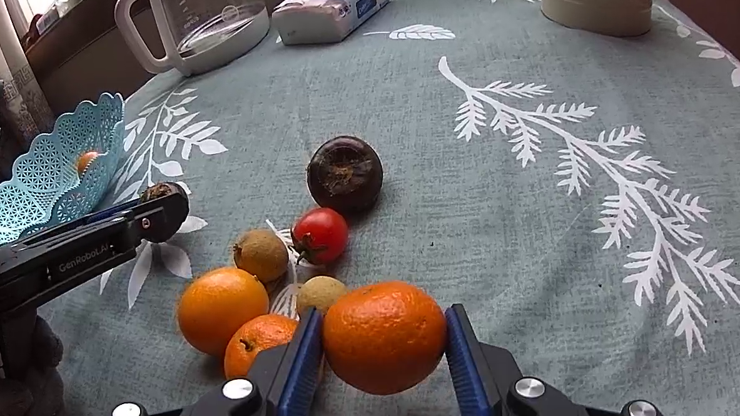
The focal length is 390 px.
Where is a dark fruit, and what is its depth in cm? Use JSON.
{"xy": [343, 169], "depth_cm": 20.3}
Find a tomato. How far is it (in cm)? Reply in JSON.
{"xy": [319, 234], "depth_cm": 18.0}
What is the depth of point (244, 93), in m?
0.342
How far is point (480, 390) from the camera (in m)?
0.077
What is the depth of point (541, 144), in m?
0.208
